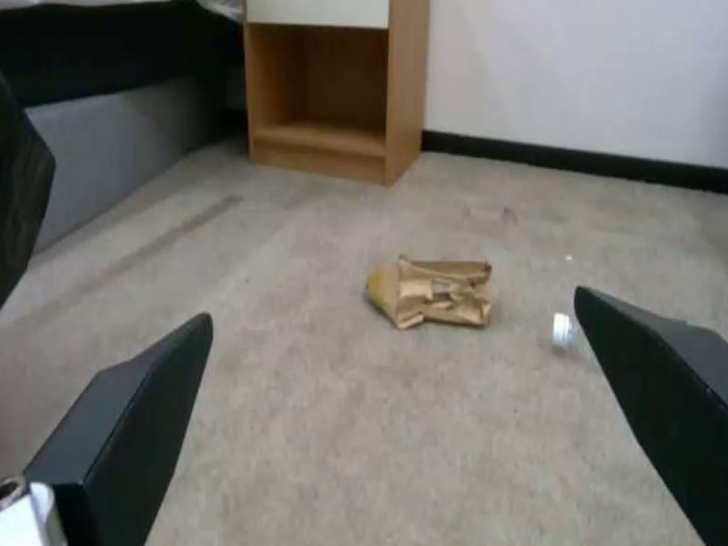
which is deeper the spot at x=423, y=42 or the crumpled paper wrapper at x=430, y=293 The spot at x=423, y=42
Tell me how far into the scene the spot at x=465, y=234 sits, measured from the camera. In cm, please. 90.2 cm
Measure the spot at x=606, y=159 to the crumpled paper wrapper at x=430, y=293, straight line. In cm, please. 82.2 cm
how far away is the spot at x=29, y=61 from the camera in this shot
In cm, please. 72.2 cm
Distance of the spot at x=606, y=159 from the lens (cm)? 120.6 cm
How much is the distance from the spot at x=618, y=468 to the spot at x=298, y=95 (cm)? 115.1 cm
How far does the camera sit from the spot at x=618, y=468 (cm)? 45.7 cm
how far away is the spot at x=465, y=234 from the spot at x=423, y=42
In cm, please. 52.7 cm
